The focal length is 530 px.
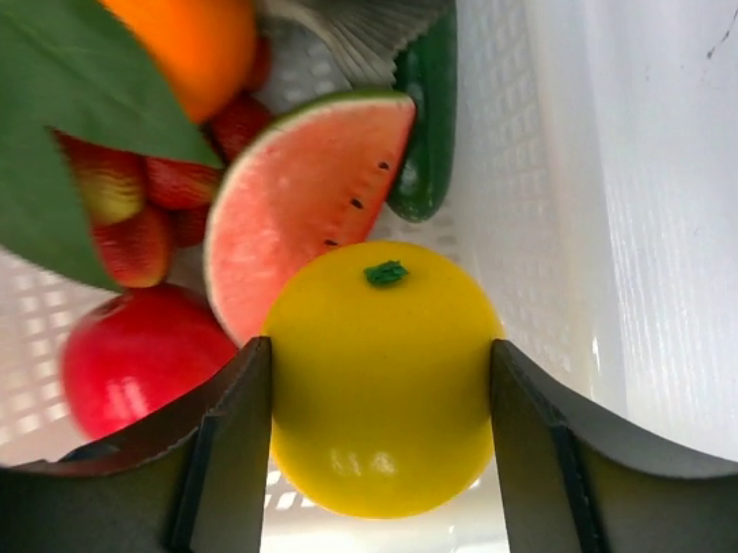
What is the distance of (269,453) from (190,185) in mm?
126

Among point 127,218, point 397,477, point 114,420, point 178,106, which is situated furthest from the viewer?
point 114,420

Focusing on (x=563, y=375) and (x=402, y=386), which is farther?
(x=563, y=375)

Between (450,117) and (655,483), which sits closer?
(655,483)

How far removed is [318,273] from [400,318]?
2.9 centimetres

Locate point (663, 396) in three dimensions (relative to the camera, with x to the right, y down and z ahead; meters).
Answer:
(0.148, 0.060, 0.258)

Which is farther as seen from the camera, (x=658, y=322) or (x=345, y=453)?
(x=658, y=322)

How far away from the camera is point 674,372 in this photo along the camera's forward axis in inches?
10.06

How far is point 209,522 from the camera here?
8.3 cm

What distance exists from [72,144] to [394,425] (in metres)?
0.137

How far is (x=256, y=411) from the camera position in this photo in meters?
0.112

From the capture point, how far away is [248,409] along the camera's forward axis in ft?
0.347

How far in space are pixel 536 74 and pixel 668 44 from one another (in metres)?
0.125

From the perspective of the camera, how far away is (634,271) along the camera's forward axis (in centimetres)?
25.3

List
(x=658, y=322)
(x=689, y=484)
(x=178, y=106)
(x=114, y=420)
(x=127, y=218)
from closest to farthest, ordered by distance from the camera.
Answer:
(x=689, y=484) < (x=178, y=106) < (x=127, y=218) < (x=114, y=420) < (x=658, y=322)

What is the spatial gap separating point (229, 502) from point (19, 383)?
0.196m

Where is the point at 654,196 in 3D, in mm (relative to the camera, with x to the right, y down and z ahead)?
(135, -38, 246)

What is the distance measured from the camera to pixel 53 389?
25.2 cm

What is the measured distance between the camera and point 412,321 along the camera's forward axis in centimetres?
13.4

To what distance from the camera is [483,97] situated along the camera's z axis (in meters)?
0.217

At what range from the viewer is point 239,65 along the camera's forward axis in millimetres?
195

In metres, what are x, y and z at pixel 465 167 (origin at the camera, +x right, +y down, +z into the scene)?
(0.044, -0.050, 0.242)

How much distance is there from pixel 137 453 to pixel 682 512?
6.6cm
